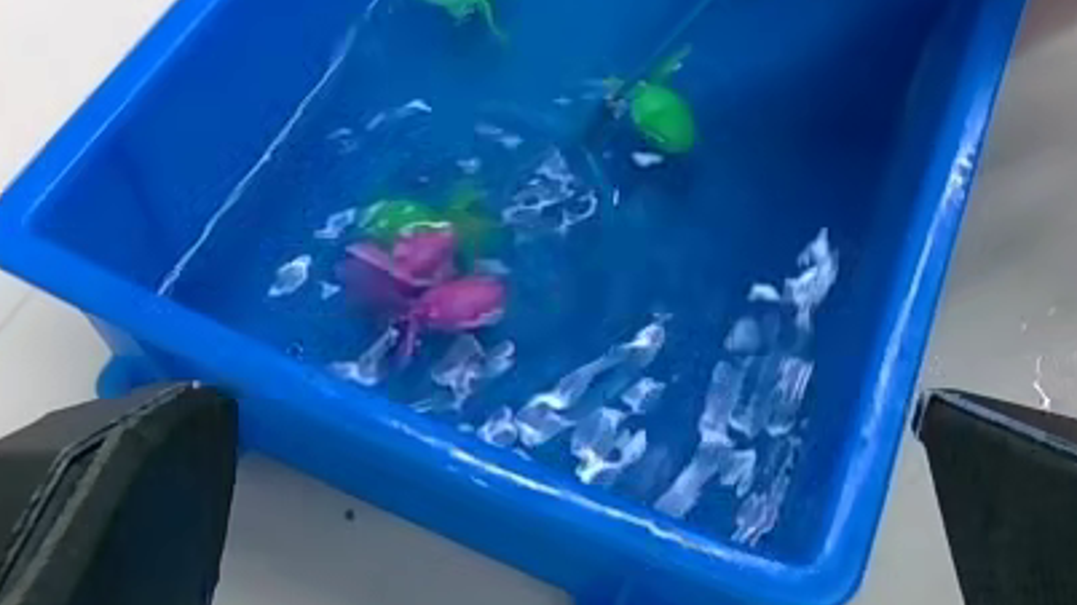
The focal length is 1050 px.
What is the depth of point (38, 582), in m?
0.061
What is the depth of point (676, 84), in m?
0.310
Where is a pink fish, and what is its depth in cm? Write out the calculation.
Position in the image: (467, 303)
Opposite edges: (406, 329), (505, 288)
Apparent size = sqrt((505 - 406)^2 + (329 - 288)^2) = 107 px
True size: about 2.7 cm
Distance = focal length * true size / apparent size = 1050 * 2.7 / 107 = 26.5 cm
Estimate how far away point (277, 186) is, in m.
0.281
